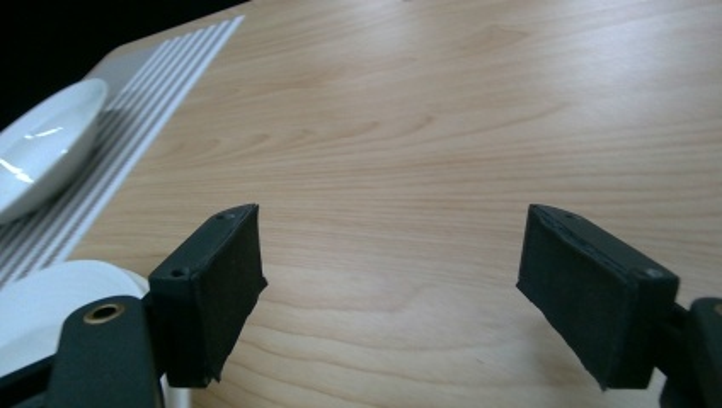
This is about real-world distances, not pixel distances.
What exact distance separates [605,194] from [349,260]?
4.23 inches

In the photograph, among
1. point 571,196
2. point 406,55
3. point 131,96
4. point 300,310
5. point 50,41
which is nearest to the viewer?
point 571,196

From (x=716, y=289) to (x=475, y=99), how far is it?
12.8cm

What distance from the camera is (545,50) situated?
19.9cm

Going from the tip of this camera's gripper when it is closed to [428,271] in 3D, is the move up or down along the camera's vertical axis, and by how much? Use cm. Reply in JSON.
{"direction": "down", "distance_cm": 2.1}

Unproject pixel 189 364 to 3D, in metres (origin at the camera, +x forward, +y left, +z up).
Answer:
(0.070, 0.032, -0.031)

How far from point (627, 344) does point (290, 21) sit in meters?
0.385

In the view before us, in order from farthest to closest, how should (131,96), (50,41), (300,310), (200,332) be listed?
(50,41) > (131,96) > (300,310) > (200,332)

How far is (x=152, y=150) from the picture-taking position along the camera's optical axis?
1.058 feet

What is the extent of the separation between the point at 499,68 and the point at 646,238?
0.118 metres

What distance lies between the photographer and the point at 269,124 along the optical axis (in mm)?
267

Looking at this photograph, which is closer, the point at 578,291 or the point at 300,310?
the point at 578,291

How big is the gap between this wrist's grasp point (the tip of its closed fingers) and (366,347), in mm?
60

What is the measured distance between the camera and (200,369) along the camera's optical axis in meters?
0.070

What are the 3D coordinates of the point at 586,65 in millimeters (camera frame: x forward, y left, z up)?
(181, -112, 68)

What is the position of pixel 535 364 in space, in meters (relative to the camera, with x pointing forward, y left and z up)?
(0.119, -0.057, -0.052)

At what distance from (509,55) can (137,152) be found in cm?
31.5

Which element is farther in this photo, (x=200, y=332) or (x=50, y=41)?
(x=50, y=41)

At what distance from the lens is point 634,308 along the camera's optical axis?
62mm

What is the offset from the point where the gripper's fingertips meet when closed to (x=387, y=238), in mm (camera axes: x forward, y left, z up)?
(58, -4, -10)

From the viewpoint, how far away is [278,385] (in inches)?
5.89

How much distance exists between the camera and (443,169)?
0.590 ft

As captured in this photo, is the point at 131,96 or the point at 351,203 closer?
the point at 351,203

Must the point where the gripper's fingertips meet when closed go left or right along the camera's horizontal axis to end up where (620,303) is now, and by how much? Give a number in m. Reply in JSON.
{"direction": "right", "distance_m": 0.036}

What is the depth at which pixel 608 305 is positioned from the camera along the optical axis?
0.066 metres

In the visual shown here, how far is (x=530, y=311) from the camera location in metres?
0.128

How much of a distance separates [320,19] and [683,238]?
0.316m
